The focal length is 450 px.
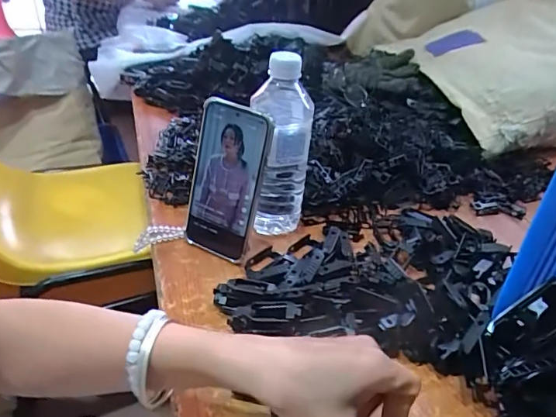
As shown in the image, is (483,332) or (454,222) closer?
(483,332)

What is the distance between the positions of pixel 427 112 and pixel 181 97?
0.44 metres

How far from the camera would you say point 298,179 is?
0.53 metres

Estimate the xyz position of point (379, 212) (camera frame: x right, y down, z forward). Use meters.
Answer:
(0.136, 0.006, 0.602)

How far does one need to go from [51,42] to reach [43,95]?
0.513 feet

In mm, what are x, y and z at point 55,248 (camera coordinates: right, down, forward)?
(-372, 67, 752)

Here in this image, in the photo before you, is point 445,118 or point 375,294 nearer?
point 375,294

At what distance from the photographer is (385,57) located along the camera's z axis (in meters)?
0.89

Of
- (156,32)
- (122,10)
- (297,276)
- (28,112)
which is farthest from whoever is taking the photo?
(122,10)

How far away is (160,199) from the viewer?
1.946 feet

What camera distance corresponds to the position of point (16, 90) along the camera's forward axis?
102.4 cm

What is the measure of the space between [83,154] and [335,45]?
69.5 centimetres

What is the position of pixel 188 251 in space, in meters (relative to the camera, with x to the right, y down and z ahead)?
(-0.102, 0.049, 0.515)

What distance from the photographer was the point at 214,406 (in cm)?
36.3

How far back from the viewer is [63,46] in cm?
111.2

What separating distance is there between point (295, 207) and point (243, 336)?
27.0cm

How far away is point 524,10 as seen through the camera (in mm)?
745

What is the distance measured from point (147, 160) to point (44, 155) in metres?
0.55

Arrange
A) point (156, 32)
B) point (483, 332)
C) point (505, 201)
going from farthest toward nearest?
point (156, 32) > point (505, 201) > point (483, 332)

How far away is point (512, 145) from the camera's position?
0.72 metres

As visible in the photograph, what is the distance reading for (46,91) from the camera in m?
1.05

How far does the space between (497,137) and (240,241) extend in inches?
18.09

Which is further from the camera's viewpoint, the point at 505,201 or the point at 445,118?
the point at 445,118
